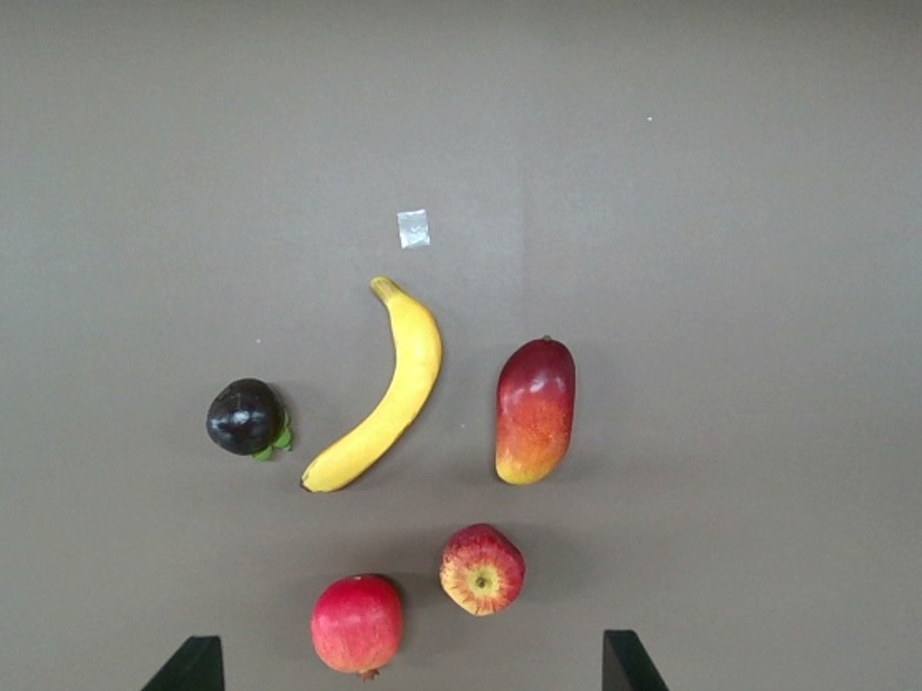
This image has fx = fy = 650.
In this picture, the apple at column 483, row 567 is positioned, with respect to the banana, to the right.
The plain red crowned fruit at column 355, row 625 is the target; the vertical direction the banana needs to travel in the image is down.
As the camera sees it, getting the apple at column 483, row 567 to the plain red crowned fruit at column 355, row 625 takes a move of 10.3 centimeters to the left, 4.8 centimeters down and 0.3 centimeters forward.
